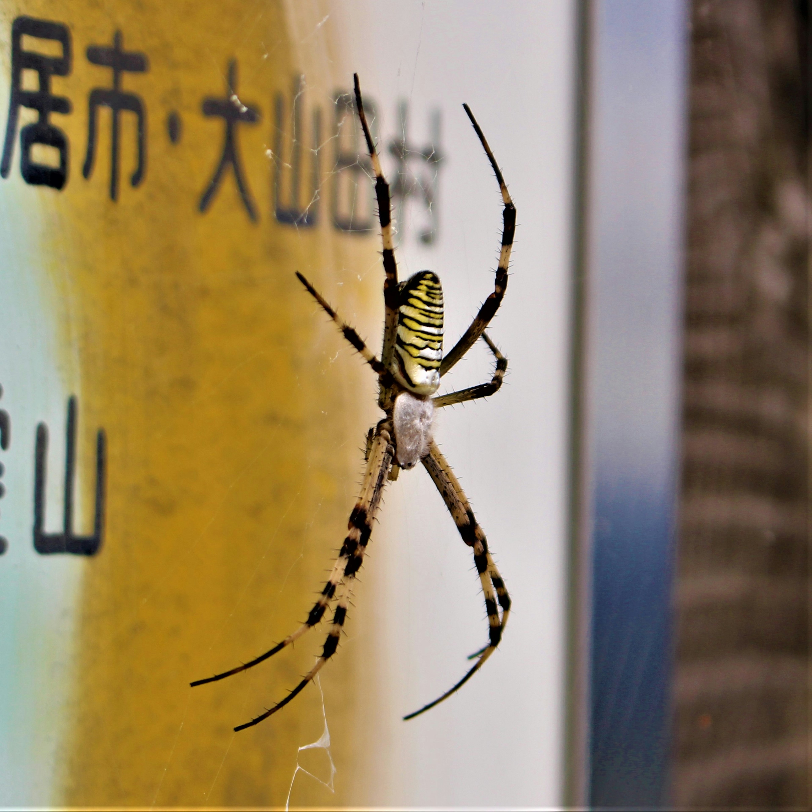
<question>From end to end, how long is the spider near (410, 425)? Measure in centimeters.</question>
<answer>End to end, the spider near (410, 425) spans about 7.0 cm.</answer>
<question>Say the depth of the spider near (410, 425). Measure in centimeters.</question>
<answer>The depth of the spider near (410, 425) is 10.2 cm.</answer>
